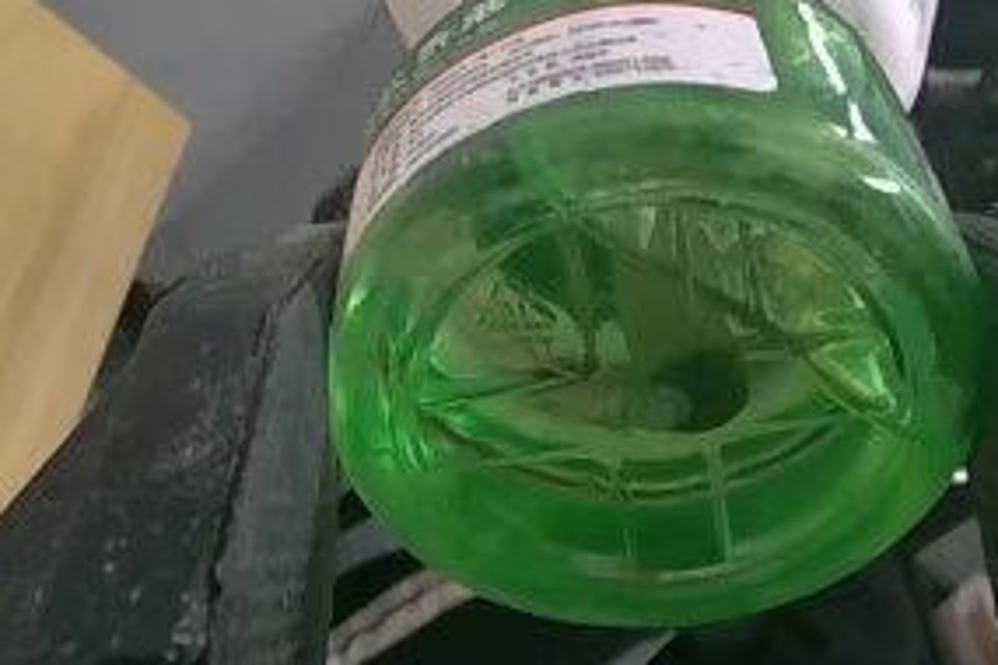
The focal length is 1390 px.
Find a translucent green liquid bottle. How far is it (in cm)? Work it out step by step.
Pixel: (660, 341)
Opposite edges: (351, 246), (981, 340)
Span in the image = sqrt((981 - 351)^2 + (340 - 246)^2) = 637 px
Physical span ≈ 4.1 cm
Depth = focal length * physical span / span in the image = 1390 * 4.1 / 637 = 8.9 cm
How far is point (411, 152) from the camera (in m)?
0.090
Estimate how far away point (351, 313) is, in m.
0.090
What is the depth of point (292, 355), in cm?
8.3
